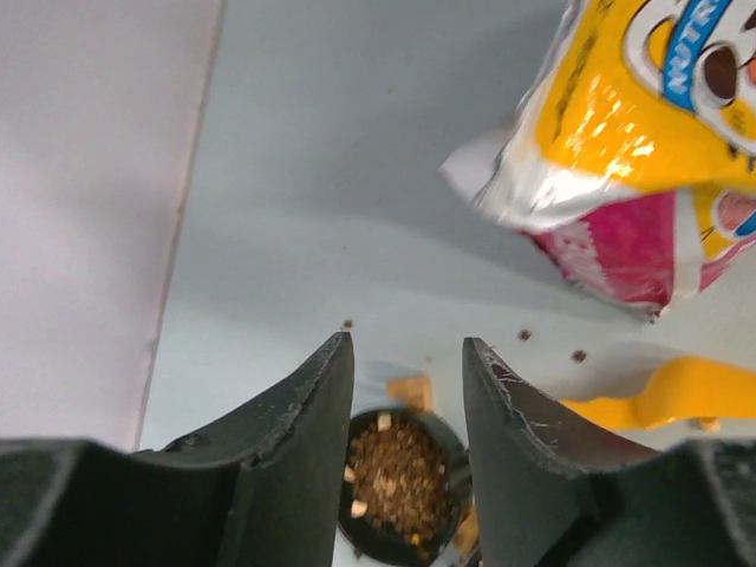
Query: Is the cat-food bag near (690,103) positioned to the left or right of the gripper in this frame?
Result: right
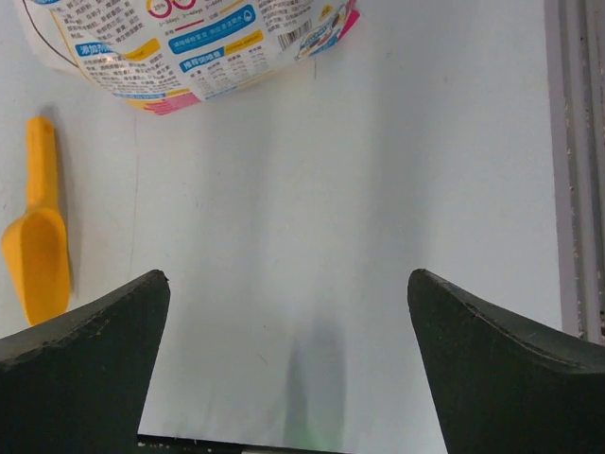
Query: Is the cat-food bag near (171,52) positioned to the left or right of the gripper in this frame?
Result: left
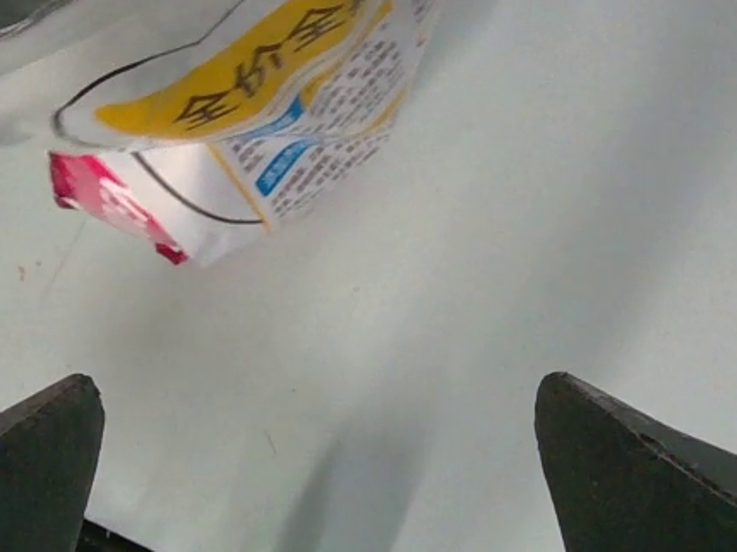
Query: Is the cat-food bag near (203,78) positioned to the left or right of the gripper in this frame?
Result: left
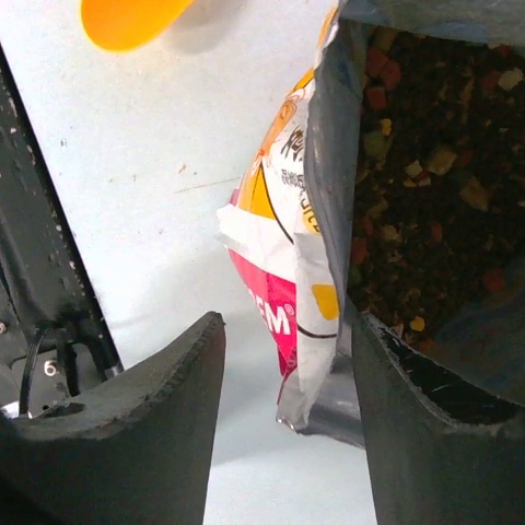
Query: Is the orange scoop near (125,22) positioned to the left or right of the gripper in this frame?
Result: left
